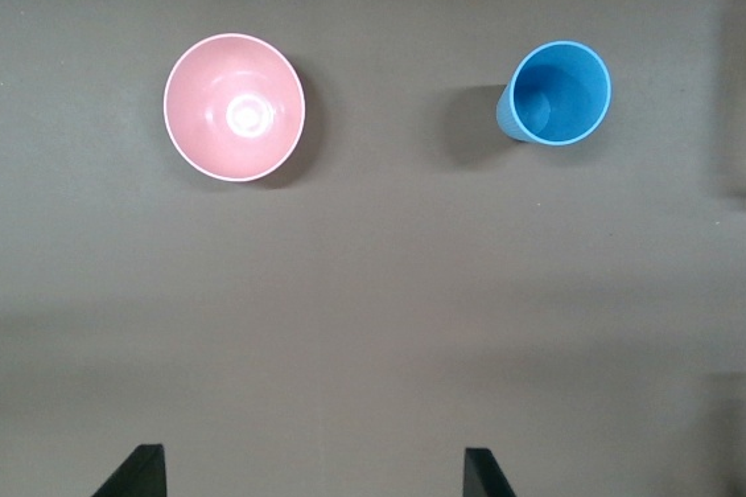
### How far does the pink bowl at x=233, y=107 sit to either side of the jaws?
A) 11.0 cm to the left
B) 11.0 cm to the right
A) 11.0 cm to the left

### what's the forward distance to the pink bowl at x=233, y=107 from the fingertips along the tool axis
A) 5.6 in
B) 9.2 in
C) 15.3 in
C) 15.3 in

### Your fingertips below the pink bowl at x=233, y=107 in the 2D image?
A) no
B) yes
B) yes

